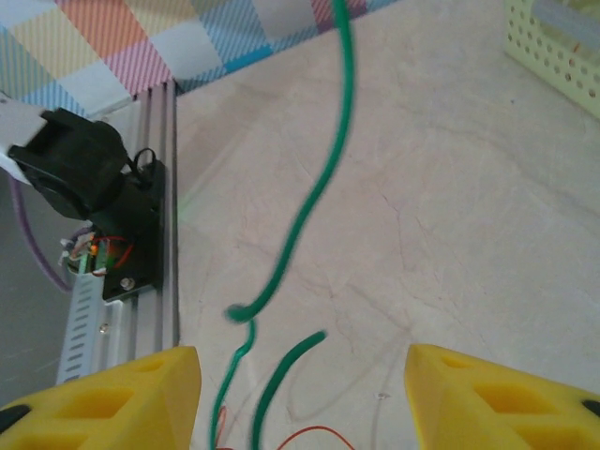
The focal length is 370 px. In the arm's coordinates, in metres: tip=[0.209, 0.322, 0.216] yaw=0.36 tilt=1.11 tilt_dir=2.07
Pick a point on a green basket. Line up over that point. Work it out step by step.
Green basket: pixel (553, 35)
Where the gripper would land: (378, 446)
Offset right in the image ≈ 0.206 m
Offset up in the image ≈ 0.312 m
Image right, in the arm's axes = (cos(yaw), sin(yaw)) = (cos(0.36), sin(0.36)) = (0.936, 0.352)
Image up, in the arm's axes = (-sin(yaw), cos(yaw)) = (-0.352, 0.936)
Move = offset right × image right + offset up × image up = 0.206 × (0.936, 0.352) + 0.312 × (-0.352, 0.936) = (0.083, 0.365) m
Target = tip + move = (0.209, 0.322) + (0.083, 0.365) = (0.292, 0.687) m
Distance to move = √(0.083² + 0.365²) = 0.374 m
Lined up before moving (within 0.02 m)? 0.374 ≥ 0.02, so no
